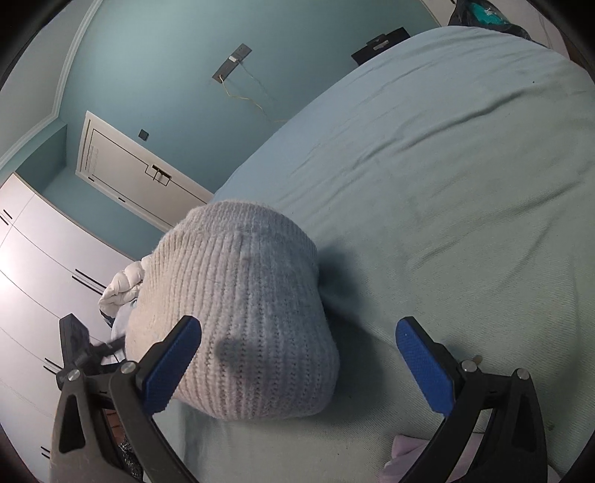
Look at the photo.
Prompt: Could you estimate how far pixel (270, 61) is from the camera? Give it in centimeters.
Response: 113.1

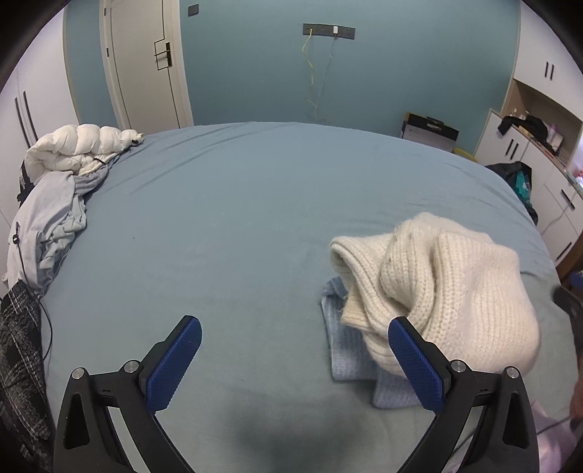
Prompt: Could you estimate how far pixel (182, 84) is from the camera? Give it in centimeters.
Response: 128.4

